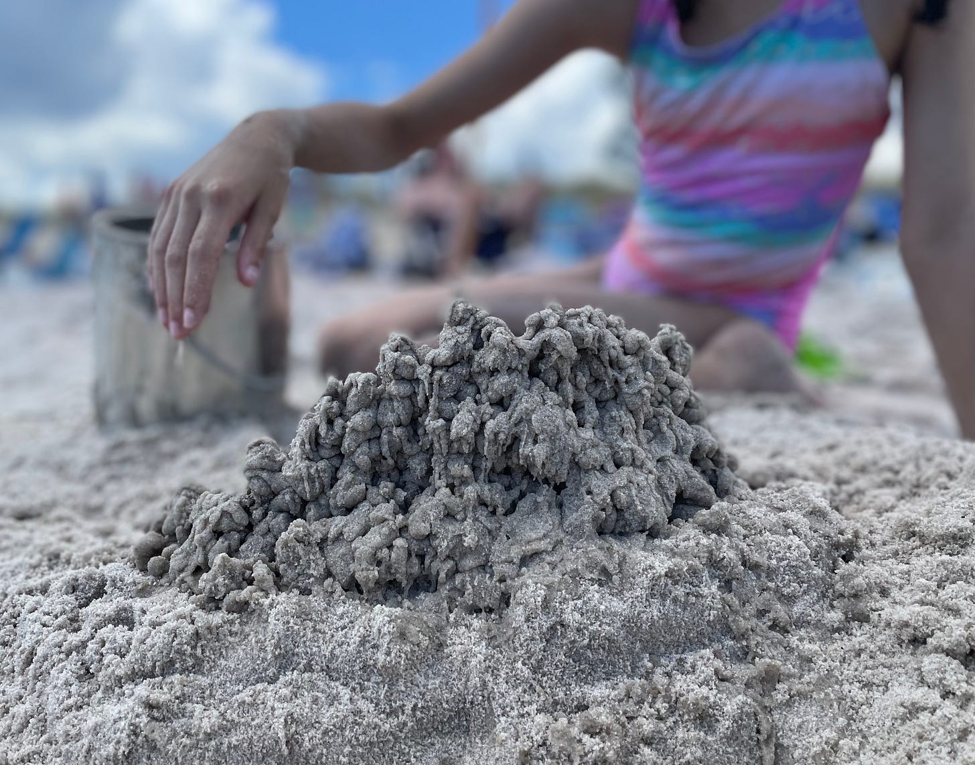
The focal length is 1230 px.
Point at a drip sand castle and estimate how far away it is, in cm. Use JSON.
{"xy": [459, 469], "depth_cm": 68.4}
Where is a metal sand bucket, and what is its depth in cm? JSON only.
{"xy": [195, 361], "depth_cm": 109.2}
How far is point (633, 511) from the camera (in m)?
0.677
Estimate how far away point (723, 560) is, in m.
0.667
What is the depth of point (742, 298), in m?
1.145
